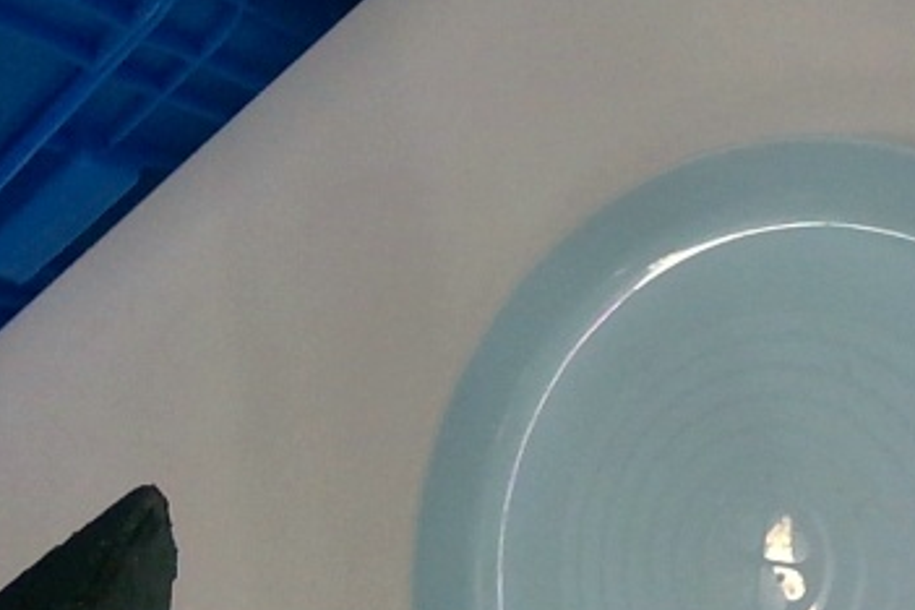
### Tool tip moves 150 millimeters along its heading. Still short of the tray located at (832, 533) afterwards? Return a boolean.
False

### Gripper-to-tray located at (832, 533) alignment offset, please.
Shift it 59 millimeters right and 87 millimeters down.

